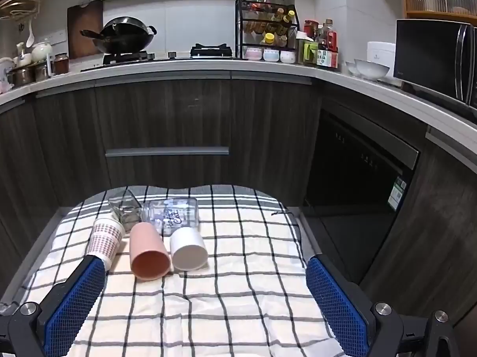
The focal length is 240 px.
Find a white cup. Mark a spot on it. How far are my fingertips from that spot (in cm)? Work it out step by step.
Where the fingertips would meet: at (207, 254), depth ≈ 12.9 cm
White cup: at (189, 255), depth ≈ 42.4 cm
Ahead = object depth - fingertip depth = 42.4 - 12.9 = 29.5 cm
Right of the fingertips ≈ -3.0 cm
Down from the fingertips ≈ 8.4 cm
Straight-line distance = sqrt(ahead^2 + right^2 + down^2) = sqrt(29.5^2 + (-3.0)^2 + 8.4^2) = 30.8 cm
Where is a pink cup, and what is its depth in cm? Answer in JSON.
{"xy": [150, 260], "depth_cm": 43.5}
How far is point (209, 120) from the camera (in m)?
1.02
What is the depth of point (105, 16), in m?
1.17
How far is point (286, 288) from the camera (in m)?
0.40
